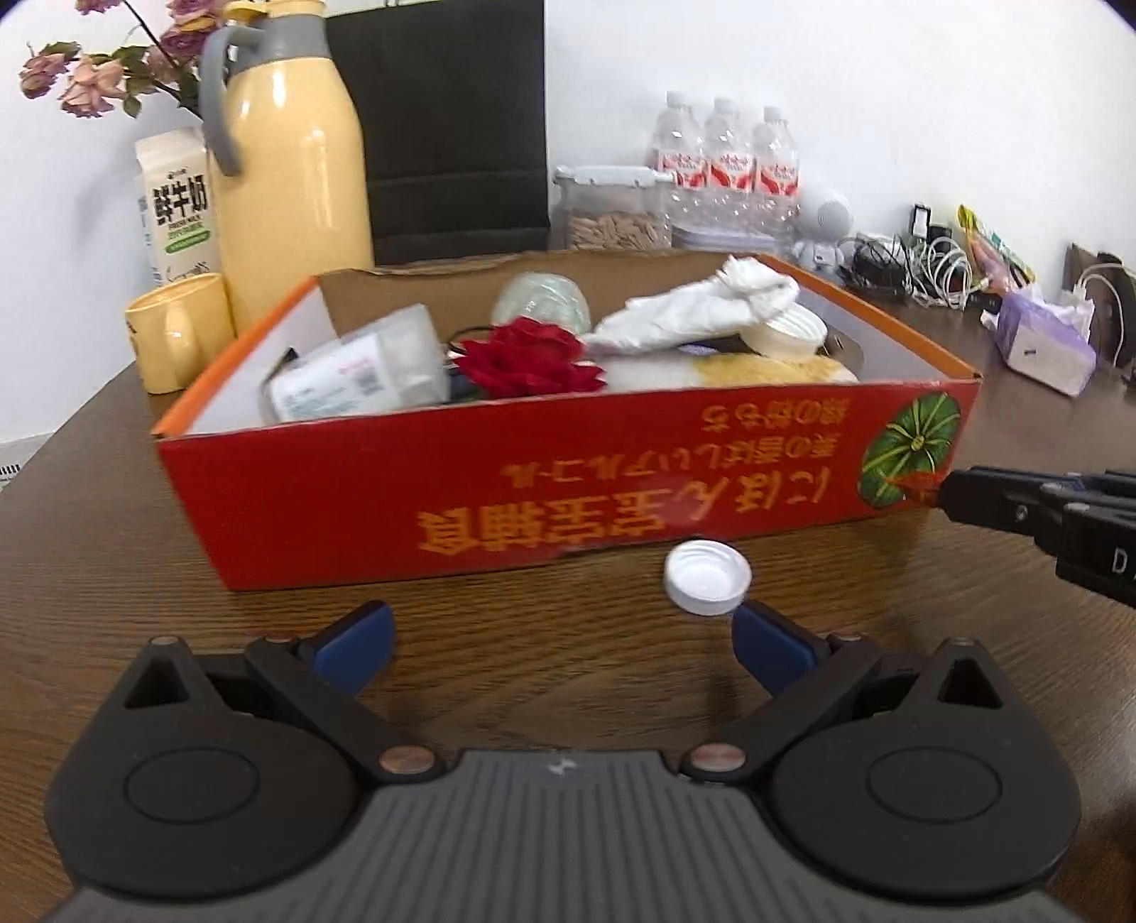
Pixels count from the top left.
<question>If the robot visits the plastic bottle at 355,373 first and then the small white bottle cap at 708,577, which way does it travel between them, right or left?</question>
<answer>right</answer>
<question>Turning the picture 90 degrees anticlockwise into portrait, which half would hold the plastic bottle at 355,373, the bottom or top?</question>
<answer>bottom</answer>
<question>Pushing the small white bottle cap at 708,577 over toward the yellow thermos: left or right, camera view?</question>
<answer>left</answer>
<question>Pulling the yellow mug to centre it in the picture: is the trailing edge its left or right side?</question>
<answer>left</answer>
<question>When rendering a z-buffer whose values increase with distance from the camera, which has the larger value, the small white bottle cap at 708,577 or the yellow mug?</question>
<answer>the yellow mug</answer>
